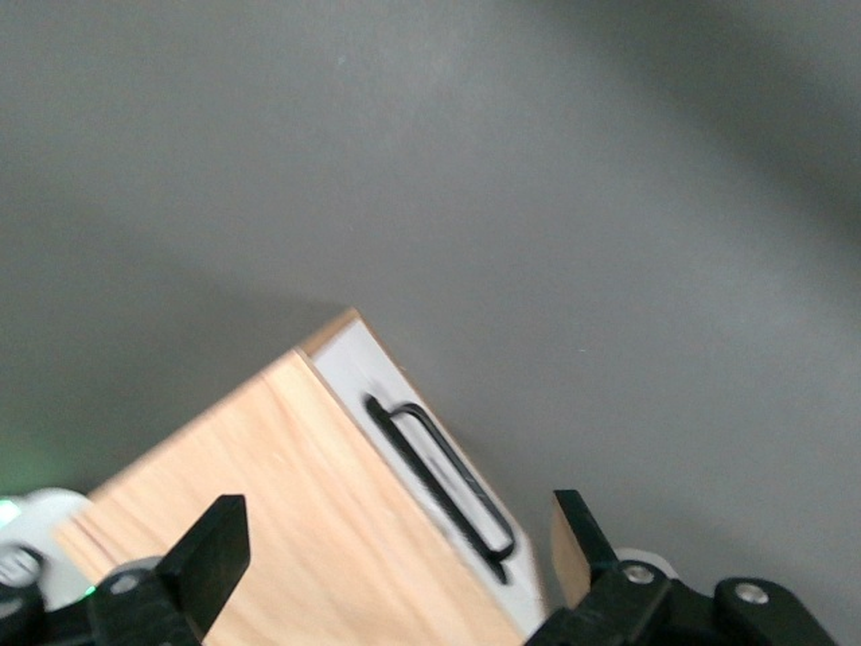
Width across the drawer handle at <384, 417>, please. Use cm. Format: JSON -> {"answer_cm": 3.6}
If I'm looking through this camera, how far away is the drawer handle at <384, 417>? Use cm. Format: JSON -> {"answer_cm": 42.7}
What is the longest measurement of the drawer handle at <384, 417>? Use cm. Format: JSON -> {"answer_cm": 16.6}
